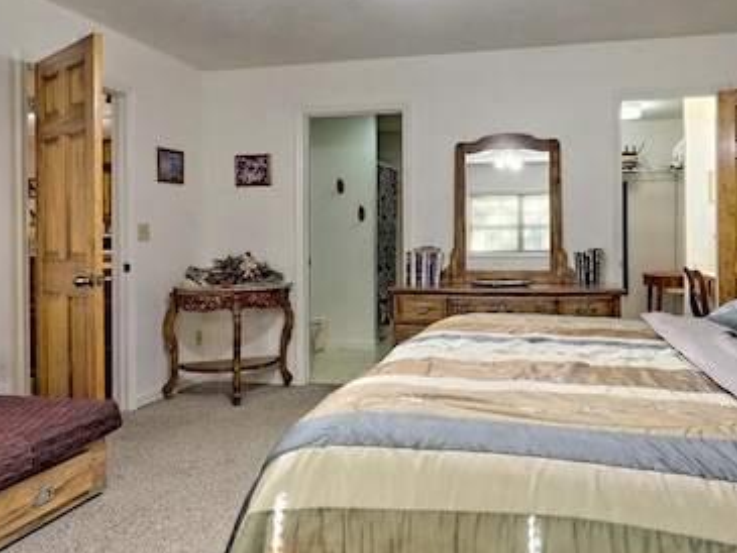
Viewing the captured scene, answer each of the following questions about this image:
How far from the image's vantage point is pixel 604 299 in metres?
4.33

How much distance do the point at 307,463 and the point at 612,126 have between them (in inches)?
162

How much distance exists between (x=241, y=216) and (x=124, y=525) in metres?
3.01

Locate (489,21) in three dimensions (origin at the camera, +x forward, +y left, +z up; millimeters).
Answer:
(4062, -712, 1516)

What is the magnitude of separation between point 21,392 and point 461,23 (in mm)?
3216

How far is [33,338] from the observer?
3.51 m

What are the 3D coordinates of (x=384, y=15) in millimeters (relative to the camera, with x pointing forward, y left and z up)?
(3916, -88, 1509)

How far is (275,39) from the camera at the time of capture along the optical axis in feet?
14.3

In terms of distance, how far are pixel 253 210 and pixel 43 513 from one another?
9.98 feet

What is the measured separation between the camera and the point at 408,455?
45.1 inches

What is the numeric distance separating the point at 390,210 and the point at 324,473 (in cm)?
633

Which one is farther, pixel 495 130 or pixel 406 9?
pixel 495 130

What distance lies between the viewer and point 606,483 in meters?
1.06

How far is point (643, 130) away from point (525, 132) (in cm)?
274

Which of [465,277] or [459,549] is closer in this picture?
[459,549]

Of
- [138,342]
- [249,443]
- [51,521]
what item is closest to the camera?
[51,521]

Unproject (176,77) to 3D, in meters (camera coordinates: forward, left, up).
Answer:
(4.83, 1.39, 1.44)

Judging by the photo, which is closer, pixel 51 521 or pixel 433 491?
pixel 433 491

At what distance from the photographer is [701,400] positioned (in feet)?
4.83

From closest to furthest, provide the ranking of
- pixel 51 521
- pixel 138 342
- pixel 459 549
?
pixel 459 549
pixel 51 521
pixel 138 342

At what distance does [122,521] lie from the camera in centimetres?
257

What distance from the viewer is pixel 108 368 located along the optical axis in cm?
458

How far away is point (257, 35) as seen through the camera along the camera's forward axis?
4260mm
